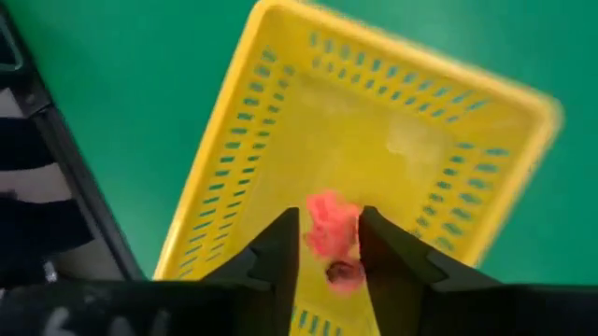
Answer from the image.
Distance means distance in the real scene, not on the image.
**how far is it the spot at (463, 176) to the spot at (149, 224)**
17.6 cm

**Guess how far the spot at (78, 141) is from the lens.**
19.3 cm

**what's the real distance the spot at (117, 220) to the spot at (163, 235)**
3.4 cm

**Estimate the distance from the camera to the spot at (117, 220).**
19.1 cm

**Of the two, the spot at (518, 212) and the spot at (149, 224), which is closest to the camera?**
the spot at (518, 212)

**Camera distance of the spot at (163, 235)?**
18.5 cm

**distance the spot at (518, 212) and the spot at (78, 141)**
25.6 cm

